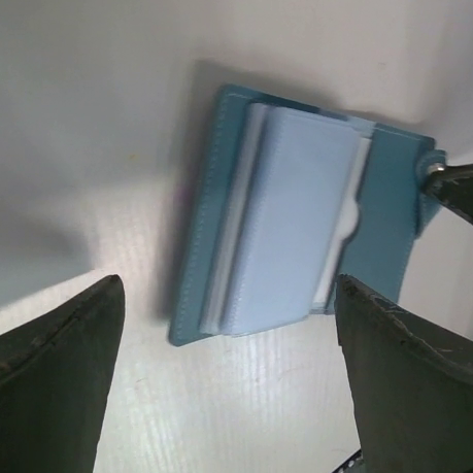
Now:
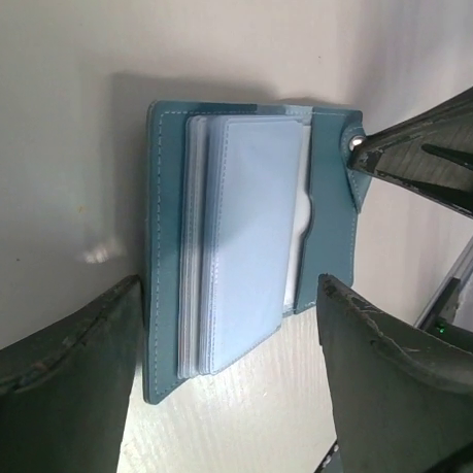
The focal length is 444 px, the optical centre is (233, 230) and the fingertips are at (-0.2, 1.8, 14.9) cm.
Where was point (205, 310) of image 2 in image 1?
[235, 278]
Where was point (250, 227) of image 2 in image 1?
[289, 212]
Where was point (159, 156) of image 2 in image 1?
[219, 129]
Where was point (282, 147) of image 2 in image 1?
[335, 150]
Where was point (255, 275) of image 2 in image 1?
[284, 262]
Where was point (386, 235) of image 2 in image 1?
[441, 264]
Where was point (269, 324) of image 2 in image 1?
[295, 311]
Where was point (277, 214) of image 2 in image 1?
[318, 210]
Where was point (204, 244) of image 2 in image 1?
[246, 216]
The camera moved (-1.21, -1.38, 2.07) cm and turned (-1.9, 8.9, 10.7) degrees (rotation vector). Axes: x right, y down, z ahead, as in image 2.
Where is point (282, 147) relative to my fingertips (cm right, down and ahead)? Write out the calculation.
In image 1: (335, 150)
Lens distortion: small
Corrected for the turn = (335, 150) rotated by (1.9, -8.9, -10.7) degrees = (248, 126)
Disparity in x = 248 - 282 = -34 px
Pixels from centre = 248 - 233 = 15 px
Depth = (focal length * move right - pixels from centre * move ahead) / disparity = (444 * (-1.21) - 15 * 2.07) / (-34) = (-537.24 - 31.05) / (-34) = -568.29 / (-34) = 16.7 cm
Right of the camera = (x - centre x) * depth / focal length = (282 - 233) * 16.7 / 444 = 1.8 cm
Down from the camera = (y - centre y) * depth / focal length = (147 - 230) * 16.7 / 444 = -3.1 cm
From the fingertips = (right, down, depth) - fingertips = (1.8, -3.1, 16.7) - (-0.2, 1.8, 14.9) = (2.0, -4.9, 1.8) cm
If I closed now, would that point be between the fingertips? no
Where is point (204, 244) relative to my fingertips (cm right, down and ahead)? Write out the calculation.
In image 1: (246, 216)
Lens distortion: small
Corrected for the turn = (246, 216) rotated by (1.9, -8.9, -10.7) degrees = (173, 205)
Disparity in y = 205 - 244 = -39 px
Pixels from centre = 205 - 230 = -25 px
Depth = (focal length * move down - pixels from centre * move ahead) / disparity = (444 * (-1.38) - (-25) * 2.07) / (-39) = (-612.72 - (-51.75)) / (-39) = -560.97 / (-39) = 14.4 cm
Right of the camera = (x - centre x) * depth / focal length = (204 - 233) * 14.4 / 444 = -0.9 cm
Down from the camera = (y - centre y) * depth / focal length = (244 - 230) * 14.4 / 444 = 0.5 cm
From the fingertips = (right, down, depth) - fingertips = (-0.9, 0.5, 14.4) - (-0.2, 1.8, 14.9) = (-0.7, -1.3, -0.5) cm
If I closed now, would that point be between the fingertips? maybe
